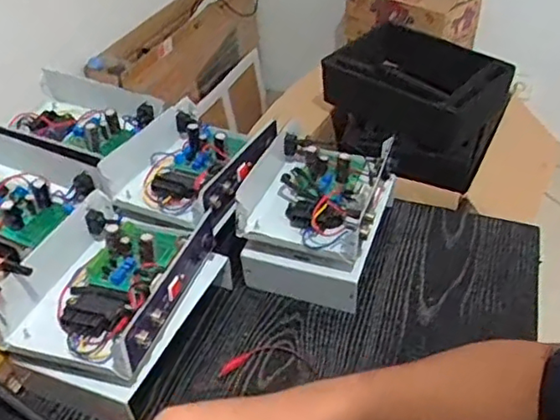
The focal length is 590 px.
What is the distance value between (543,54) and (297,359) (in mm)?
917

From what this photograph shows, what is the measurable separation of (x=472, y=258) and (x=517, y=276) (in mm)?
61

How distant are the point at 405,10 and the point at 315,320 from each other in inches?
52.67

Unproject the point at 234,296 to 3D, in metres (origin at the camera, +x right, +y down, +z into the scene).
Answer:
(-0.056, 0.107, 0.735)

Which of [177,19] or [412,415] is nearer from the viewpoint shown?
[412,415]

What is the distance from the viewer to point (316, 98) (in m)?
1.044

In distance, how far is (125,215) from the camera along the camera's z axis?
0.740 m

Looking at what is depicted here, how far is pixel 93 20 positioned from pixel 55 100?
974mm

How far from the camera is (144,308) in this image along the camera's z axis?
1.843 feet

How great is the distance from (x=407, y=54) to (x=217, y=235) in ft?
2.023

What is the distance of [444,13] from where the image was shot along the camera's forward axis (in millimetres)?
1712

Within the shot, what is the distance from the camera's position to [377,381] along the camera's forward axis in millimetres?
411

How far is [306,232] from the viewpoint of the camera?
0.684 metres

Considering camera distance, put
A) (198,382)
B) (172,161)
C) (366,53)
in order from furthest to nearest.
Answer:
(366,53), (172,161), (198,382)

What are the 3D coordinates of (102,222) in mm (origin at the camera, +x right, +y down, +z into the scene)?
(-204, 15, 696)

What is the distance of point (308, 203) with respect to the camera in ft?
2.355

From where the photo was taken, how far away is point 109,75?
1.661 m

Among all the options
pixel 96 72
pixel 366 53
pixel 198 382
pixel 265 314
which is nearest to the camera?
pixel 198 382

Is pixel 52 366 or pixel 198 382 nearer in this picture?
pixel 52 366

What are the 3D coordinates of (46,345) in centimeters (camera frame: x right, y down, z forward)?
(-22.7, 13.2, 59.1)

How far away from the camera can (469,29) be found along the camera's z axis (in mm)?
1805

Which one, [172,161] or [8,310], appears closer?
[8,310]

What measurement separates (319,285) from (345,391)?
301 mm
